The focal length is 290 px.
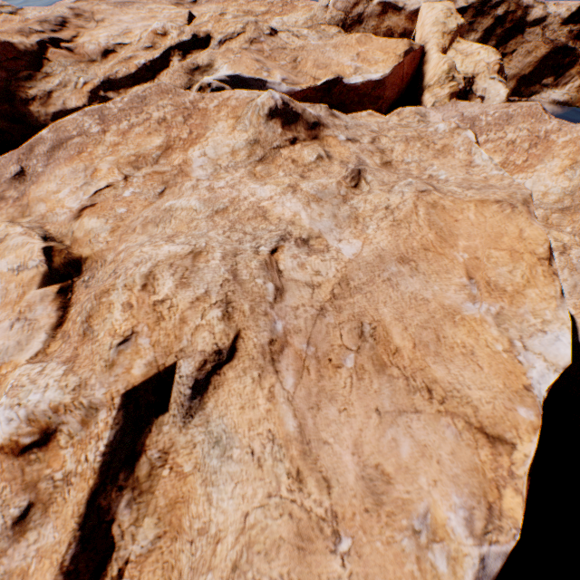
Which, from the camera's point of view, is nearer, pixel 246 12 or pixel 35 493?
pixel 35 493

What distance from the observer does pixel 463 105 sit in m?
32.0

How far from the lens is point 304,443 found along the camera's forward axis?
991cm

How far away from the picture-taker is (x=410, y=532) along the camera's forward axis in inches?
343

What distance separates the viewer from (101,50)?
3488cm

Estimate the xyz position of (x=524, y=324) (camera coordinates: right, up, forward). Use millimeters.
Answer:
(10603, -1579, 13125)

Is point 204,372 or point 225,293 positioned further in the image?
point 225,293

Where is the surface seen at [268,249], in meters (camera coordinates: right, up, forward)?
(-1.11, 2.11, 15.16)

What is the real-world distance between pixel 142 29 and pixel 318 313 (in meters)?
47.0

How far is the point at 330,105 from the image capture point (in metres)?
32.9

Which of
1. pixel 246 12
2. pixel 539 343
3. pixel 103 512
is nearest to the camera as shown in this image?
pixel 103 512

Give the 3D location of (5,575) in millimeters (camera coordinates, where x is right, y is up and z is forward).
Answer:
(-9031, -9089, 9219)

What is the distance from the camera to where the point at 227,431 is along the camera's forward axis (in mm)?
10945

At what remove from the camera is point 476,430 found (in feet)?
35.8

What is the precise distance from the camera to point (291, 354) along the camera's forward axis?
12133 mm

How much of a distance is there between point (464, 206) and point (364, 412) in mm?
12311

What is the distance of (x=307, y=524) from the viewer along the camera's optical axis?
846 centimetres

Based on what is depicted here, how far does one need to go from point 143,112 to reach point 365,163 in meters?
18.5

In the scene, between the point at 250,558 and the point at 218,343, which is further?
the point at 218,343

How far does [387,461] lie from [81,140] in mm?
28329

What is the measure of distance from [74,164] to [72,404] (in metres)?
18.5

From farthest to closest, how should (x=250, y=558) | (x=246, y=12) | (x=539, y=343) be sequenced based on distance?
1. (x=246, y=12)
2. (x=539, y=343)
3. (x=250, y=558)

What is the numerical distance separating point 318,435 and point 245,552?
3.82 meters
